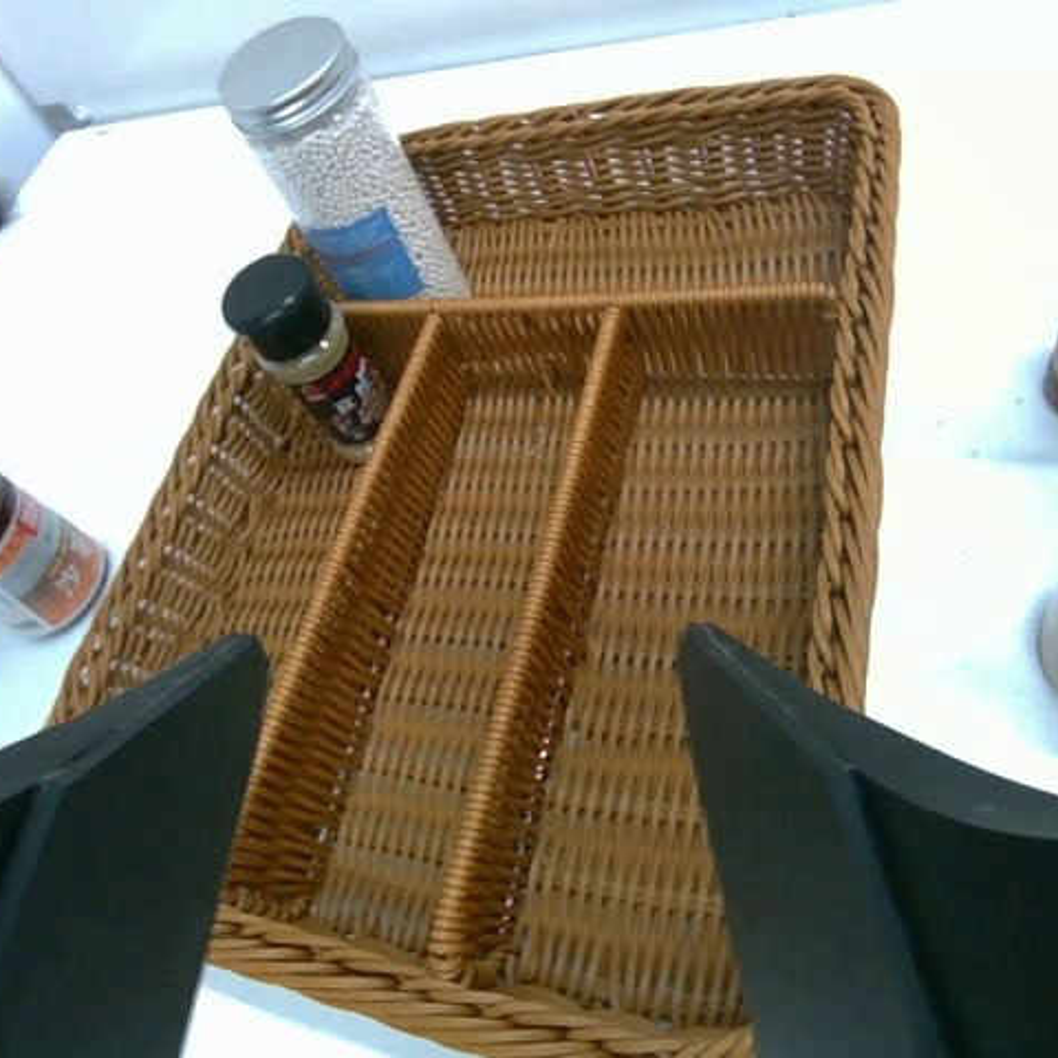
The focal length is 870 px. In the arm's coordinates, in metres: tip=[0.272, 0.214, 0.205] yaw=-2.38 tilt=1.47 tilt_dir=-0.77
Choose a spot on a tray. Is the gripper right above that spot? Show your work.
Tray: pixel (624, 452)
Spot straight below the gripper: (667, 874)
Error right in the image: about 0.004 m
Error up in the image: about 0.168 m
Image right, in the arm's axes = (cos(yaw), sin(yaw)) = (cos(-2.38), sin(-2.38)) = (-0.724, -0.690)
Image up, in the arm's axes = (-sin(yaw), cos(yaw)) = (0.690, -0.724)
Move = error right * image right + error up * image up = 0.004 * (-0.724, -0.690) + 0.168 * (0.690, -0.724) = (0.113, -0.124) m
New position = tip + move = (0.272, 0.214) + (0.113, -0.124) = (0.385, 0.090) m
Length of the move = sqrt(0.113^2 + (-0.124)^2) = 0.168 m
Lined up (within 0.02 m)? 0.168 >= 0.02, so no
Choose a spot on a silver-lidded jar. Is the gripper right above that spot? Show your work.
Silver-lidded jar: pixel (292, 87)
Spot straight below the gripper: (667, 874)
Error right in the image: about -0.083 m
Error up in the image: about 0.260 m
Image right, in the arm's axes = (cos(yaw), sin(yaw)) = (cos(-2.38), sin(-2.38)) = (-0.724, -0.690)
Image up, in the arm's axes = (-sin(yaw), cos(yaw)) = (0.690, -0.724)
Move = error right * image right + error up * image up = -0.083 * (-0.724, -0.690) + 0.260 * (0.690, -0.724) = (0.239, -0.131) m
New position = tip + move = (0.272, 0.214) + (0.239, -0.131) = (0.511, 0.083) m
Length of the move = sqrt(0.239^2 + (-0.131)^2) = 0.273 m
Lined up (within 0.02 m)? 0.273 >= 0.02, so no
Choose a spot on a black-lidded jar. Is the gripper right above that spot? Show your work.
Black-lidded jar: pixel (278, 309)
Spot straight below the gripper: (667, 874)
Error right in the image: about -0.109 m
Error up in the image: about 0.196 m
Image right, in the arm's axes = (cos(yaw), sin(yaw)) = (cos(-2.38), sin(-2.38)) = (-0.724, -0.690)
Image up, in the arm's axes = (-sin(yaw), cos(yaw)) = (0.690, -0.724)
Move = error right * image right + error up * image up = -0.109 * (-0.724, -0.690) + 0.196 * (0.690, -0.724) = (0.214, -0.067) m
New position = tip + move = (0.272, 0.214) + (0.214, -0.067) = (0.486, 0.147) m
Length of the move = sqrt(0.214^2 + (-0.067)^2) = 0.224 m
Lined up (within 0.02 m)? 0.224 >= 0.02, so no
